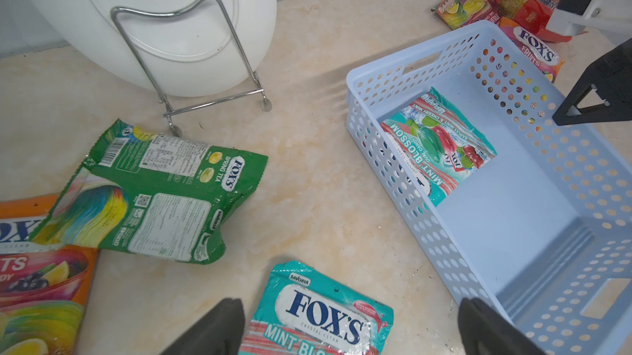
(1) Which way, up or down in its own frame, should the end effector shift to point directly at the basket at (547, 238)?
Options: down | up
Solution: down
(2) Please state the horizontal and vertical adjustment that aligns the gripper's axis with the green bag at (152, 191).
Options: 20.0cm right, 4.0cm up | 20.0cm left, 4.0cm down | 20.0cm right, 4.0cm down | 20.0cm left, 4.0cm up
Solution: 20.0cm left, 4.0cm down
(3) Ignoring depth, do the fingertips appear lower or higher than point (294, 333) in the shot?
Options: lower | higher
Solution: higher
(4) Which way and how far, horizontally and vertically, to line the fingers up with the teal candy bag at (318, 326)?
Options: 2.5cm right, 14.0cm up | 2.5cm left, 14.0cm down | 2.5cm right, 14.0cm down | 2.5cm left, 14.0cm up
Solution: 2.5cm left, 14.0cm down
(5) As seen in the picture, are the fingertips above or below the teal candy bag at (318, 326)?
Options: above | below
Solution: above
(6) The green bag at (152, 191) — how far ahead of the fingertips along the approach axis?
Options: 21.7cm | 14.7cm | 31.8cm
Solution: 14.7cm
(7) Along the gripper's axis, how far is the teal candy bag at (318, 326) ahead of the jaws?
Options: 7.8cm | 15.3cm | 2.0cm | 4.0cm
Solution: 7.8cm
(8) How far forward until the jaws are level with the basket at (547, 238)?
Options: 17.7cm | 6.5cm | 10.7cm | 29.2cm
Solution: 17.7cm
